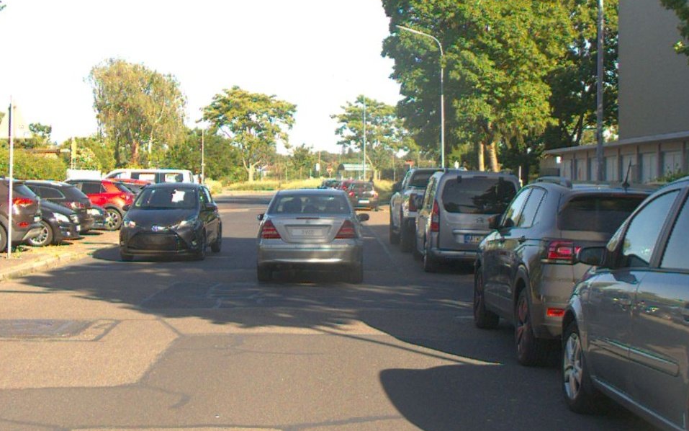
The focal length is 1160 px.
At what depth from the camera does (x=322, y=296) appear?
15.8m

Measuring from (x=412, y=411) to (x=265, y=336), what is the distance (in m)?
3.80

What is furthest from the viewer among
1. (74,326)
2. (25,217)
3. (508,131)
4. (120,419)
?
(508,131)

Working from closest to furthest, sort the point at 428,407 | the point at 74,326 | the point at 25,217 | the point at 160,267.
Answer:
the point at 428,407 → the point at 74,326 → the point at 160,267 → the point at 25,217

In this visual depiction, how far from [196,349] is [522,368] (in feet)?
9.66

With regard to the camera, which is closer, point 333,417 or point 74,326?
point 333,417

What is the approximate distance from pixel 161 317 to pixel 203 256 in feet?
33.2

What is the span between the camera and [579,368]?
8.20 m

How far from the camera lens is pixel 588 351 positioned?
8.05 m

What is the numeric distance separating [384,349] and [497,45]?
5018cm

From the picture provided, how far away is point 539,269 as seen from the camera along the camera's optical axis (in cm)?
992

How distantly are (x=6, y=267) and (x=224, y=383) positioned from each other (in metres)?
12.6

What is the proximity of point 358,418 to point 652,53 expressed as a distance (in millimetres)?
63767

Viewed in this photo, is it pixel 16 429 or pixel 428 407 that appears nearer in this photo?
pixel 16 429

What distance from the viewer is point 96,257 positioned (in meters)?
24.3

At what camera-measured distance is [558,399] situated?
874cm

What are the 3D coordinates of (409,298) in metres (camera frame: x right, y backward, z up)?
(0.87, -15.94, -1.07)

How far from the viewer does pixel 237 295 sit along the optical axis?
52.8 feet

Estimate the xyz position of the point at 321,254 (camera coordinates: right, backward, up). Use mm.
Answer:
(-353, -17537, -549)

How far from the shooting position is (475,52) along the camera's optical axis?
6014 cm

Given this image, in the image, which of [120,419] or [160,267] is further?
[160,267]

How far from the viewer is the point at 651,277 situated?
22.3 ft

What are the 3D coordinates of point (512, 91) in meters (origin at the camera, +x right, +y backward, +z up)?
(8.56, -60.61, 6.05)
